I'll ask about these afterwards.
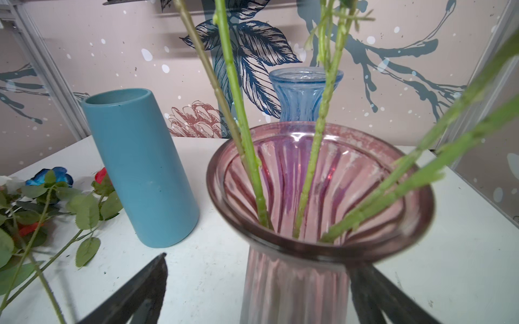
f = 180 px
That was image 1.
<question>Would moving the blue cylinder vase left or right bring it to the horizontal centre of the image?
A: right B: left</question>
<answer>A: right</answer>
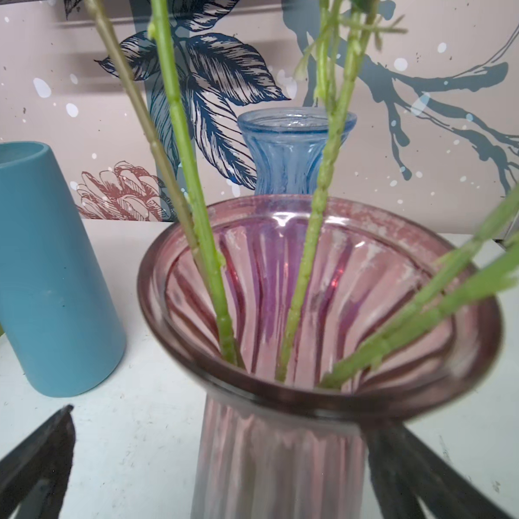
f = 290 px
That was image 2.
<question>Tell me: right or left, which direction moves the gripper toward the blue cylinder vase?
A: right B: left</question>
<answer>B: left</answer>
